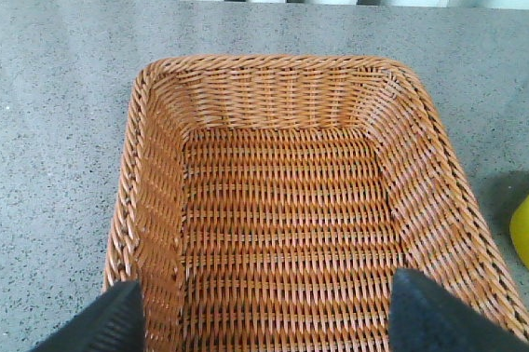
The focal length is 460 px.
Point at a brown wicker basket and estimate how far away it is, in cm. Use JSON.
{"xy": [284, 180], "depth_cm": 39.0}
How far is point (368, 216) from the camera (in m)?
0.37
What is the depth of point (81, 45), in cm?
50.0
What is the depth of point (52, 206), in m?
0.37
